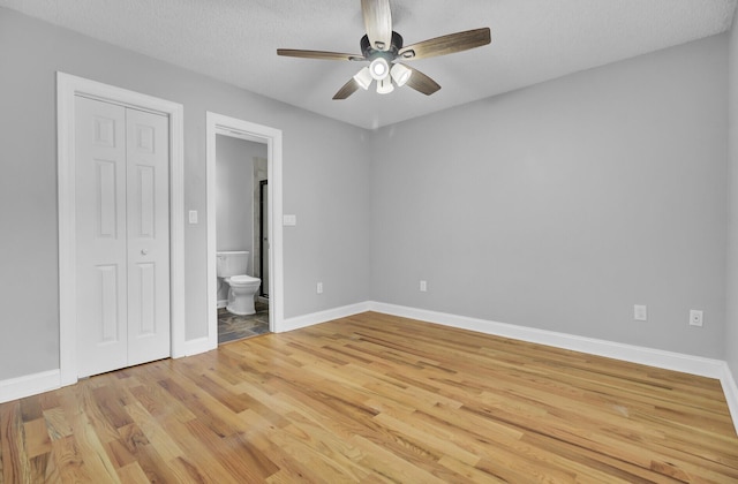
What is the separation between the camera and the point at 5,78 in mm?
2143

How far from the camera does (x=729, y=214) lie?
7.89ft

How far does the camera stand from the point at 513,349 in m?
3.12

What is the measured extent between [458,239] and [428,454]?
8.63 ft

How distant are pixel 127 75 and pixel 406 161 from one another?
293 cm

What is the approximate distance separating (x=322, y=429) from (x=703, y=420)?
85.1 inches

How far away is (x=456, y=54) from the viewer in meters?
2.72

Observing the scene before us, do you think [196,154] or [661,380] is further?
[196,154]

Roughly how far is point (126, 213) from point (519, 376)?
3267mm

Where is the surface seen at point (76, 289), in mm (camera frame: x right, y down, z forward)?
(-2080, 340, 2422)

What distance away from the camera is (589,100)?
300cm

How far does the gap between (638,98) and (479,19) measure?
158 centimetres

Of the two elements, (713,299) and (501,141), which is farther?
(501,141)

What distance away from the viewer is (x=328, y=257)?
167 inches

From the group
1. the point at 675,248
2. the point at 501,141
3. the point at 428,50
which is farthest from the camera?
the point at 501,141

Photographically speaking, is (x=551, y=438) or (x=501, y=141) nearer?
(x=551, y=438)

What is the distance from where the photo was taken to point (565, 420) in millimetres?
1938

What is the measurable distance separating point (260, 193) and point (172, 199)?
2.60 m

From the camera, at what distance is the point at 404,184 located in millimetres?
4402

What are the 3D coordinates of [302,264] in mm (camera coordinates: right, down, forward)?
(-770, 261, 3953)

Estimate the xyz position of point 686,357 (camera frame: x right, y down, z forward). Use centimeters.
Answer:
(242, 88, 259)

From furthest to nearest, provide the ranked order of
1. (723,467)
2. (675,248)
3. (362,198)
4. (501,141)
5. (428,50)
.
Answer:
(362,198) > (501,141) > (675,248) > (428,50) > (723,467)

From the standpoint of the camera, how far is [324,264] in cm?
419
